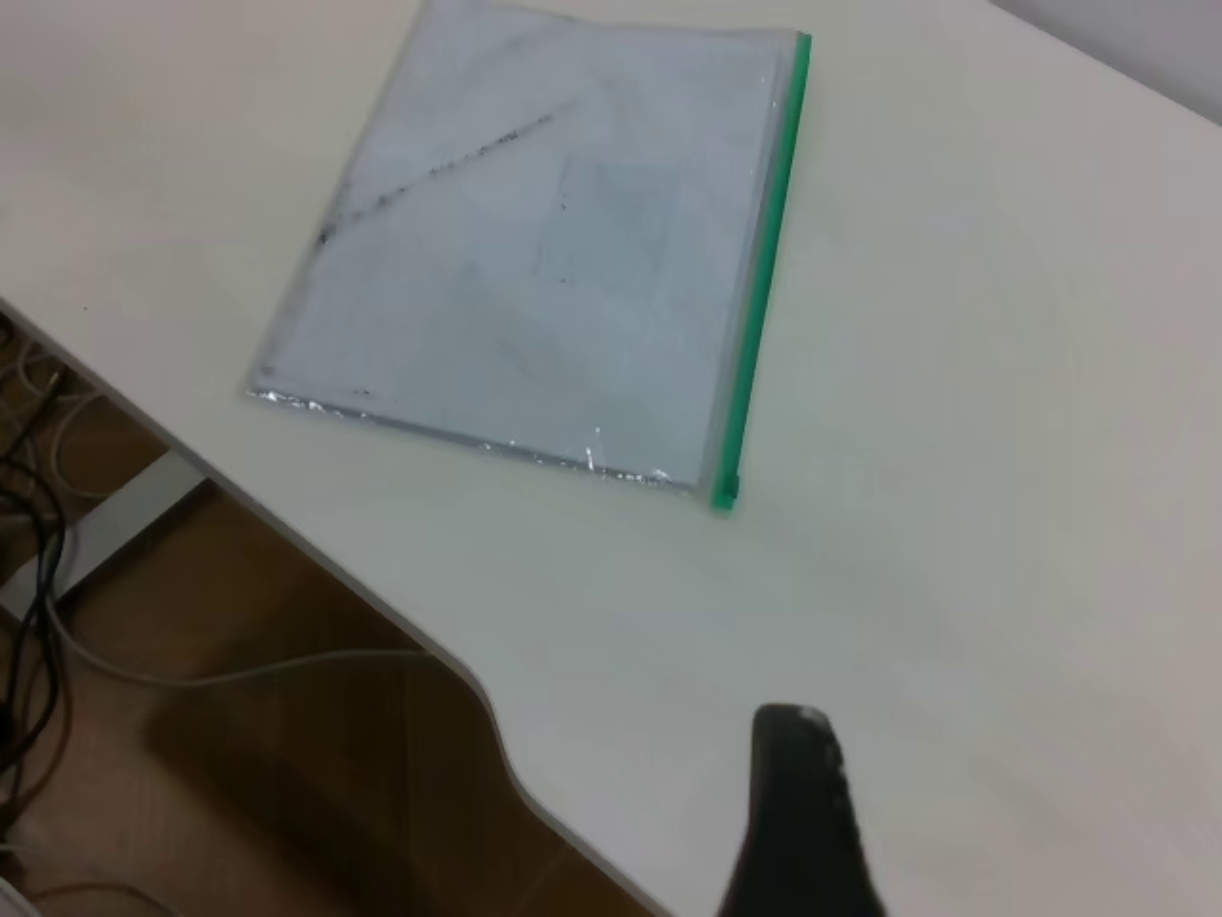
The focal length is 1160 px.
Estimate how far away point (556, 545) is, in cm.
52.1
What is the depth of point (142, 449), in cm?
141.9
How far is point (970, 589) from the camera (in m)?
0.53
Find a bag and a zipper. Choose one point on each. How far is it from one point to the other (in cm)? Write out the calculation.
Bag: at (535, 228), depth ~ 61.8 cm
Zipper: at (726, 495), depth ~ 54.3 cm
Offset in the image plane ~ 16.9 cm
Depth offset = 61.8 - 54.3 = 7.5 cm
Total distance = sqrt(offset in the image plane**2 + depth offset**2) = sqrt(16.9**2 + 7.5**2) = 18.5 cm
